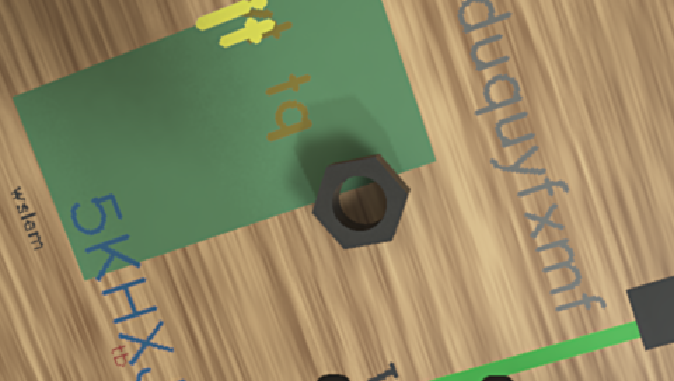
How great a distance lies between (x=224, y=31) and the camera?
232 mm

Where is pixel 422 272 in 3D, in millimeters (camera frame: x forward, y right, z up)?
(230, 27, -26)

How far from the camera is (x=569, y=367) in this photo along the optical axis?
22.6cm

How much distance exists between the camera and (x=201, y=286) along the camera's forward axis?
0.797 ft

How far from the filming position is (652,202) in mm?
216

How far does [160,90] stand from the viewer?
23.7 cm

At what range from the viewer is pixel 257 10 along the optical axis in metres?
0.229

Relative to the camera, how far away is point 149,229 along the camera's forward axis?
0.244 metres

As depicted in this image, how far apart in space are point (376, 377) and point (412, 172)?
2.69 inches

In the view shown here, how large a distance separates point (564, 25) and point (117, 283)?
0.166 metres

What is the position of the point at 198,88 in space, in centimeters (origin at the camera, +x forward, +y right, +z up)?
(23.5, -4.4, 3.2)

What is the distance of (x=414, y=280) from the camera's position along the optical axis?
0.231 m
